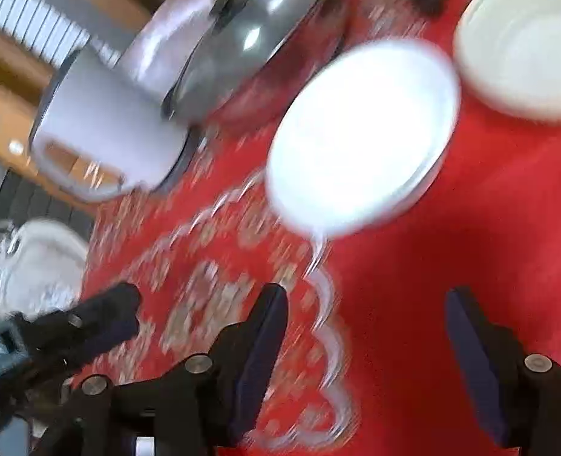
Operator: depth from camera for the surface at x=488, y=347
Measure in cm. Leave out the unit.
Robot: 7.2
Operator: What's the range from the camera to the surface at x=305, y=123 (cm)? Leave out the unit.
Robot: 29.3
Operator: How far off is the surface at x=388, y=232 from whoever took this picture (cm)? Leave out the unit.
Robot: 25.3
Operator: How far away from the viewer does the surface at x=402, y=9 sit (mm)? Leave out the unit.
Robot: 328
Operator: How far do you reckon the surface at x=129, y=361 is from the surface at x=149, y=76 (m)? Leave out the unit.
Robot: 0.839
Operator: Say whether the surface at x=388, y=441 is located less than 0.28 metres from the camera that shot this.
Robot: Yes
